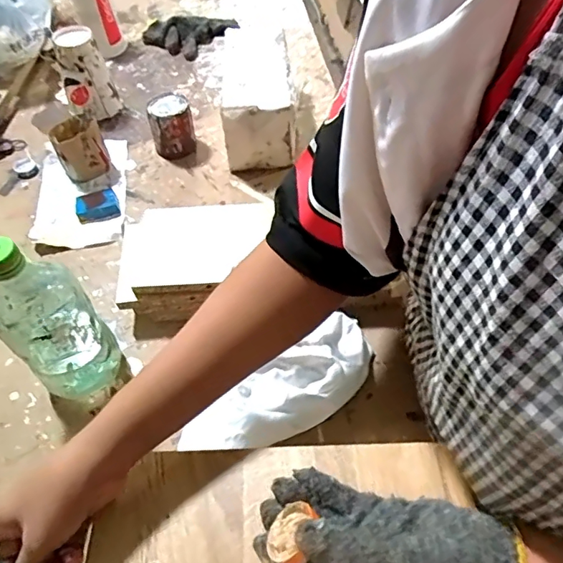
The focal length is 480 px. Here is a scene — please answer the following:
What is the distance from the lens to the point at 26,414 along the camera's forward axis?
51.1 centimetres

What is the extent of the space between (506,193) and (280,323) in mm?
208

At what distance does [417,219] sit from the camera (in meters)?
0.282

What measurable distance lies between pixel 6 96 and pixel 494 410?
92.0 centimetres

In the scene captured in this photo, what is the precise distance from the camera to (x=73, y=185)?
738mm

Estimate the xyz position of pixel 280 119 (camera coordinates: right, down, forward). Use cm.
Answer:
(-0.2, -22.1, 66.2)

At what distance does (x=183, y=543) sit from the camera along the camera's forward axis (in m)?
0.365

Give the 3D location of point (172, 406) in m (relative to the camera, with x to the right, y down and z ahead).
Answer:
(-0.082, 0.095, 0.363)

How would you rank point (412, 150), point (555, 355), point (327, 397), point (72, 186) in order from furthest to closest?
point (72, 186)
point (327, 397)
point (412, 150)
point (555, 355)

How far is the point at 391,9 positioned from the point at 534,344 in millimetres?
167

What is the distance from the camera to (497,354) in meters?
0.237

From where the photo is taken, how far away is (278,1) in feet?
3.569

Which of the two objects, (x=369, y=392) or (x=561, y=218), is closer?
(x=561, y=218)

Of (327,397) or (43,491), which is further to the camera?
(327,397)

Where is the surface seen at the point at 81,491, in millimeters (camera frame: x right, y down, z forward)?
(-141, 148, 336)

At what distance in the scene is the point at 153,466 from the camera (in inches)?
15.71

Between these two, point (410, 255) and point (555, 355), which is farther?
point (410, 255)

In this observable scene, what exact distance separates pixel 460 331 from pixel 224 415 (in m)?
0.281

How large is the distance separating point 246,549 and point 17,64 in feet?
3.052

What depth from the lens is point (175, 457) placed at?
405mm

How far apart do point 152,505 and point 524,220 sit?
1.122 ft

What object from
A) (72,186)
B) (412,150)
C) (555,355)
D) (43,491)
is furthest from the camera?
(72,186)

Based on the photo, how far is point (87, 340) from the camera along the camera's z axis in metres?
0.453
